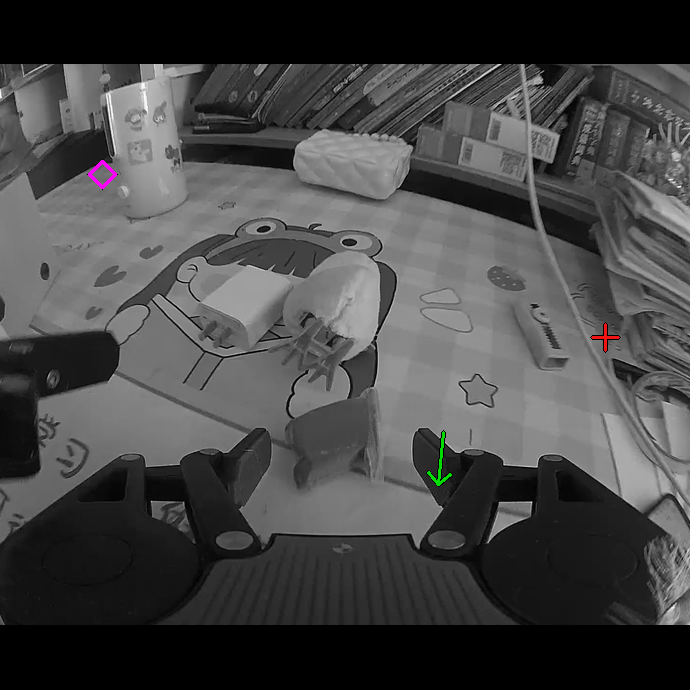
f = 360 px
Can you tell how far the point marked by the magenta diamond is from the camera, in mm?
494 millimetres
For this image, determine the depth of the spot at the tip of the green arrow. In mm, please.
99 millimetres
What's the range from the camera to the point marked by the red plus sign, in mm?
250 millimetres
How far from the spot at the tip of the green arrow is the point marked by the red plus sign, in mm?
251 millimetres
